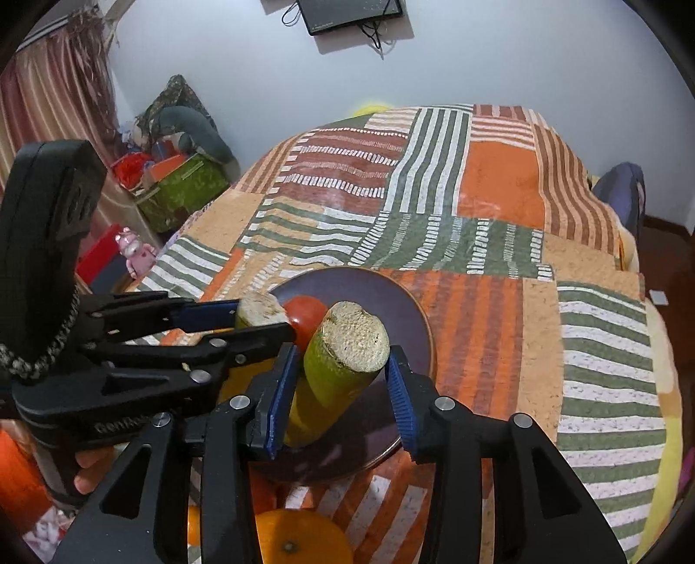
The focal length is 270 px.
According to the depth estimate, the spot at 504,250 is 26.6 centimetres from the camera.
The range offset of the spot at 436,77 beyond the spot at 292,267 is 47.4 centimetres.
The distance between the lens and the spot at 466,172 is 31.7 centimetres.
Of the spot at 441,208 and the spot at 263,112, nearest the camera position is the spot at 441,208.
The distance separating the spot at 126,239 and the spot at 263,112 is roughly 91.6 centimetres.
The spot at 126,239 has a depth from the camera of 73.0 centimetres.
